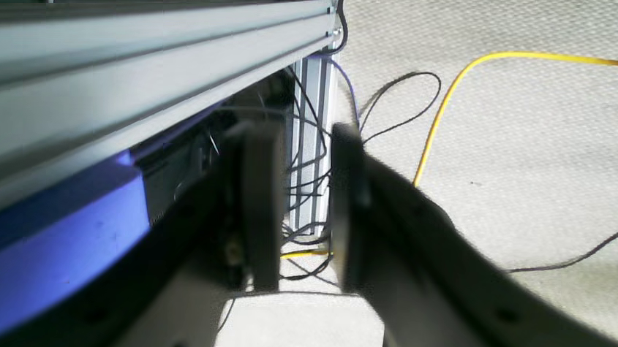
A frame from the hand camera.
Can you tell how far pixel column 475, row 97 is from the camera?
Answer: 604 millimetres.
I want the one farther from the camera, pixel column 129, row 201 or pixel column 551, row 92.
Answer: Pixel column 551, row 92.
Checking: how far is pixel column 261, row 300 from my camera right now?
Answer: 903 millimetres.
